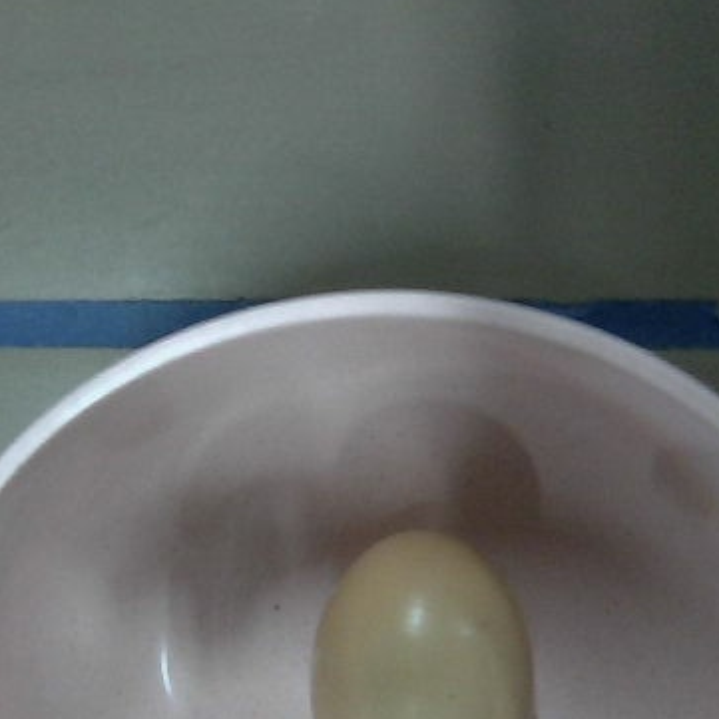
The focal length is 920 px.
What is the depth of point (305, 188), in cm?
18.4
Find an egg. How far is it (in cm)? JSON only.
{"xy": [419, 660], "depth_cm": 16.6}
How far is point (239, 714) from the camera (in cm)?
20.0
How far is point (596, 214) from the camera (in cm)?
18.2
